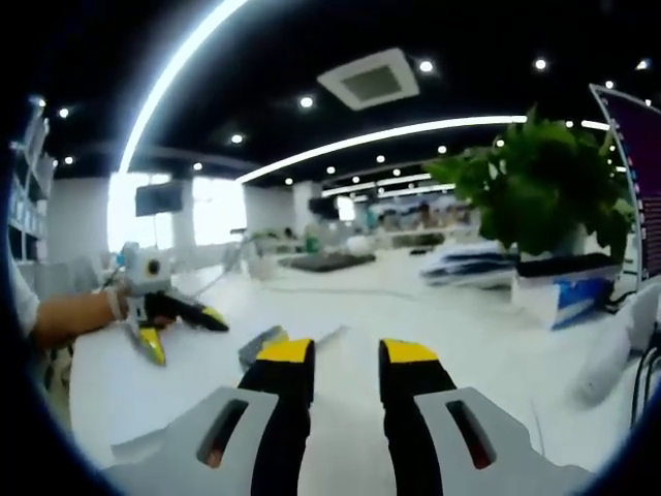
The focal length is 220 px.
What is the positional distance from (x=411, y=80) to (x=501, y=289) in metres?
2.669

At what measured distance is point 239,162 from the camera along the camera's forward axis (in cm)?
412.2

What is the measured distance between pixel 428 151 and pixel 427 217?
2353 mm

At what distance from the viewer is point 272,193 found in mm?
5694

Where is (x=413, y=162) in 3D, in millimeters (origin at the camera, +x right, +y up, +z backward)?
(1714, 1902, -4875)

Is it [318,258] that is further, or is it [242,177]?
[242,177]

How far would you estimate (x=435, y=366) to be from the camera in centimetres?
7.6

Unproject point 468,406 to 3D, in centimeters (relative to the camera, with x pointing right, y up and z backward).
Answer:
(4.0, -5.3, -4.6)

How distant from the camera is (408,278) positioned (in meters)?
0.472

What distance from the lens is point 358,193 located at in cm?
527.9

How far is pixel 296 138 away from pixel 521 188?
4281 mm

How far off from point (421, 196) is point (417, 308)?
199.52 inches

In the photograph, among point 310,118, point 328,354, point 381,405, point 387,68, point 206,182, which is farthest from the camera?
point 206,182

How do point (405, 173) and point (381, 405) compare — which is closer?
point (381, 405)

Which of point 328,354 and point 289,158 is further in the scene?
point 289,158

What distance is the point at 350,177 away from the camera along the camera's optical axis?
5390 mm

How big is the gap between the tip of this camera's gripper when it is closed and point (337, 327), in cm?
14.8

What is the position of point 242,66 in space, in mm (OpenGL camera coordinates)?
(-1136, 1982, -1699)

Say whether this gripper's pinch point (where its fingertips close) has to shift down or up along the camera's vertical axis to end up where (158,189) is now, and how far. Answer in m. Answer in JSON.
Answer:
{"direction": "up", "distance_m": 0.582}

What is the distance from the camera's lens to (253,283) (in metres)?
0.579

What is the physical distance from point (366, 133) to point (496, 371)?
410.1cm

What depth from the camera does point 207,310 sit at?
0.845 ft

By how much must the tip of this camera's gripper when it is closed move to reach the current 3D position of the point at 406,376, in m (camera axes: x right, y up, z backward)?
(0.014, 0.002, 0.055)

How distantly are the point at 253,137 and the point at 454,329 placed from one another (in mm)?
4263

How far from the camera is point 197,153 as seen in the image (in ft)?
10.924

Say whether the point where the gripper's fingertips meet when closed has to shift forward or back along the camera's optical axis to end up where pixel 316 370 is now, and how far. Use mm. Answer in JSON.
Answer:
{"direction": "forward", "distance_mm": 44}

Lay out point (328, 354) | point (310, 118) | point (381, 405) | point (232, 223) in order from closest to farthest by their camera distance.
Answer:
point (381, 405)
point (328, 354)
point (310, 118)
point (232, 223)
